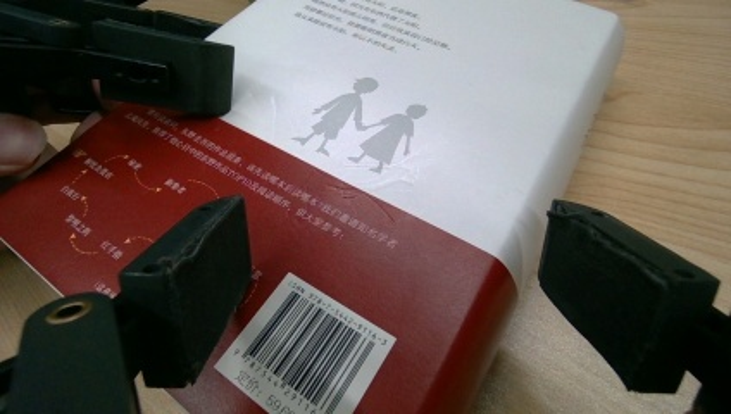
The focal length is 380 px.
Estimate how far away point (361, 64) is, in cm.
14.4
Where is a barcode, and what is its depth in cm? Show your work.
Location: (306, 351)
Endpoints: (249, 323), (363, 394)
Apparent size = sqrt((363 - 249)^2 + (394 - 323)^2) = 134 px
Physical size ≈ 3.2 cm
Distance from the camera = focal length * physical size / apparent size = 380 * 3.2 / 134 = 9.1 cm
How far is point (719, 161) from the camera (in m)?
0.15
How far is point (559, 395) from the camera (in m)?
0.11
